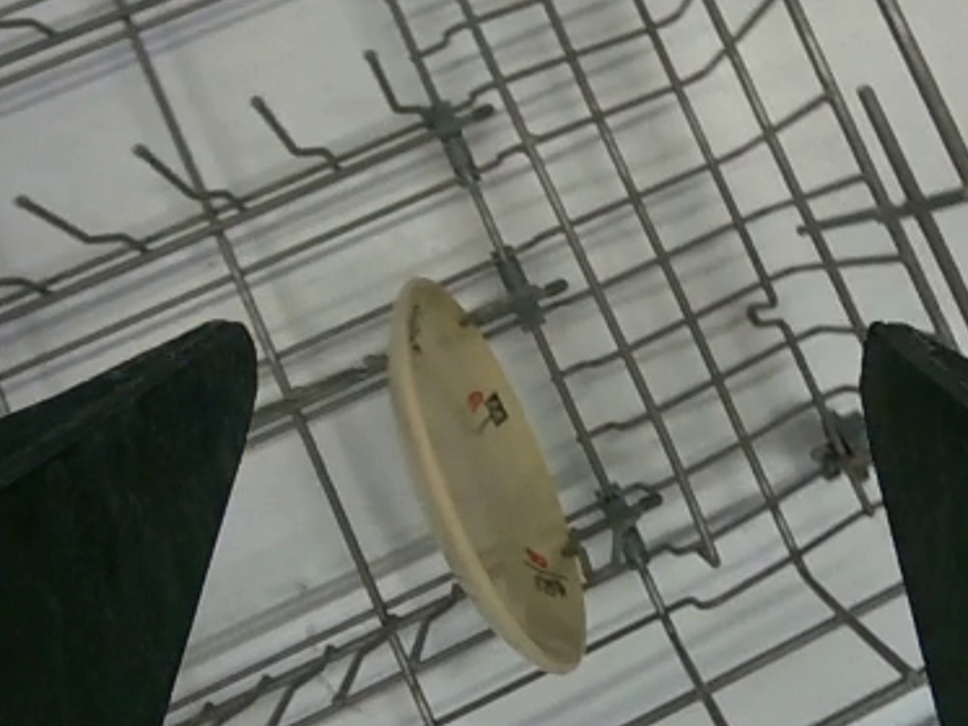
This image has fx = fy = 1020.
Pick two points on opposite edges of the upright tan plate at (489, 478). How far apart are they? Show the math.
True size ≈ 14.1 cm
Opposite edges: (407, 283), (557, 673)
Size in pixels = √((557 − 407)² + (673 − 283)²) = 418 px
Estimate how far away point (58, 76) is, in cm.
45.7
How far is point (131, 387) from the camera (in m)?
0.113
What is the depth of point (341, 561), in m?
0.461
